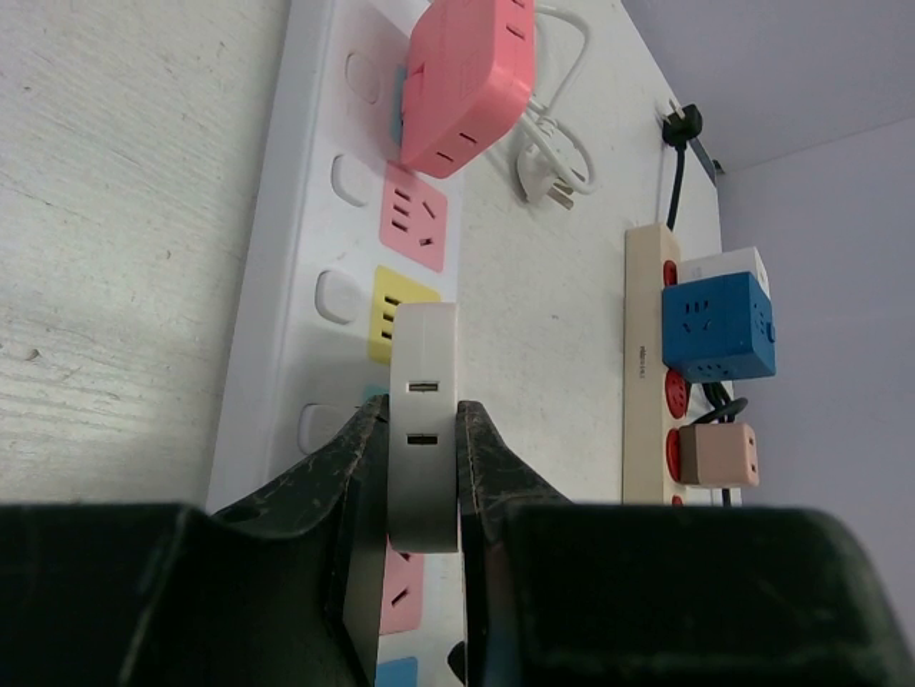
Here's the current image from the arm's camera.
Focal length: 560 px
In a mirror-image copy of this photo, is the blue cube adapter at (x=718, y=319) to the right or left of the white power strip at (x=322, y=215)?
Left.

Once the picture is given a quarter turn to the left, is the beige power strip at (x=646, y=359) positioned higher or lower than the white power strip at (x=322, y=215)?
Higher.

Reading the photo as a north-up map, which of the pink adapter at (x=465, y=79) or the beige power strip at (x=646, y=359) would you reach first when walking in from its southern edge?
The beige power strip.

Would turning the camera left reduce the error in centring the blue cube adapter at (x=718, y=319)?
No.

